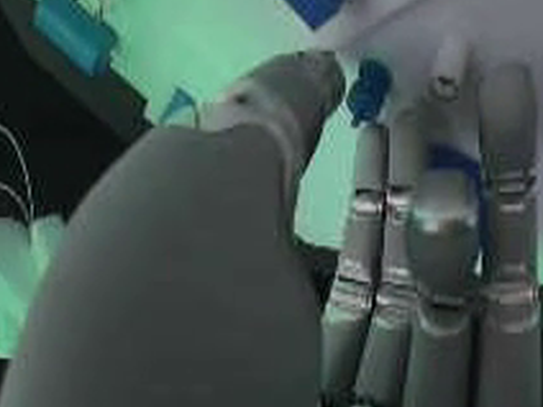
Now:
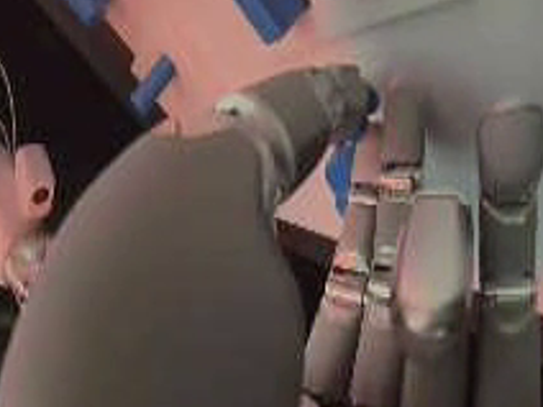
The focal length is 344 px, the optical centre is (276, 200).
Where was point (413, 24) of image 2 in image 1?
out of view
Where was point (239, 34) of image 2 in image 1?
[266, 40]
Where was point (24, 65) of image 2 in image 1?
[37, 133]
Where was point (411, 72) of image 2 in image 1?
[499, 36]
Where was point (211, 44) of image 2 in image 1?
[232, 63]
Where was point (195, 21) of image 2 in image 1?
[211, 39]
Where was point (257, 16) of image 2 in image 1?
out of view
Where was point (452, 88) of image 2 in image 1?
out of view
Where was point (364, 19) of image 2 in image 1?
out of view
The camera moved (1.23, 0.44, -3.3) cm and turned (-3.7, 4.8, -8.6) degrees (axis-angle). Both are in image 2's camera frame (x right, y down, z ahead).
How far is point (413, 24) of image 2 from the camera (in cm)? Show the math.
Match in image 1: out of view, so can't triangulate
Estimated depth ≈ 10.2 cm
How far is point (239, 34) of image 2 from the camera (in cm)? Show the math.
Match in image 1: (266, 40)
Lens distortion: too large to triangulate
Estimated depth ≈ 17.1 cm
